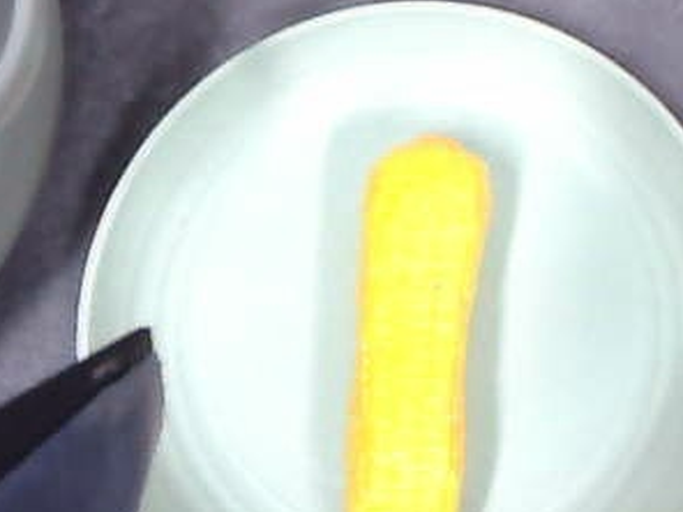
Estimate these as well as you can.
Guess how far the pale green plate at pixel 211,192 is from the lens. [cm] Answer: Approximately 34.2 cm
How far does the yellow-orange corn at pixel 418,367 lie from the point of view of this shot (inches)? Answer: Approximately 11.6 in
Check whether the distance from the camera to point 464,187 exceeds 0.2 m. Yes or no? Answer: Yes
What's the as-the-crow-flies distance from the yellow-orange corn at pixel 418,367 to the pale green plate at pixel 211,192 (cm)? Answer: Approximately 9.5 cm
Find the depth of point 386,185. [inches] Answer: Approximately 12.0 in
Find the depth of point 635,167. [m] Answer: Approximately 0.325 m
